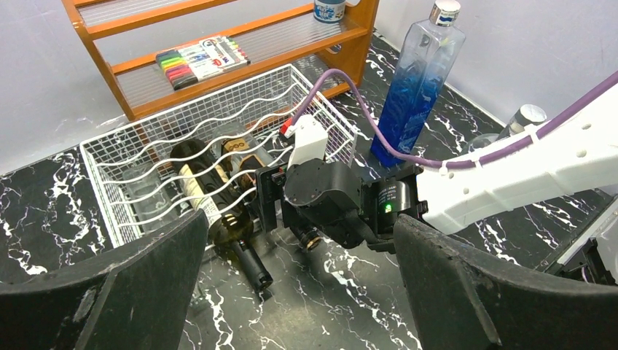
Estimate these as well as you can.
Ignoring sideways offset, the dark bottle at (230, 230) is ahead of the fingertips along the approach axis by 17 centimeters.
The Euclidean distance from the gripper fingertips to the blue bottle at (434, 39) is 38 centimeters.
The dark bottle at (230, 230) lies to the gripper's left.
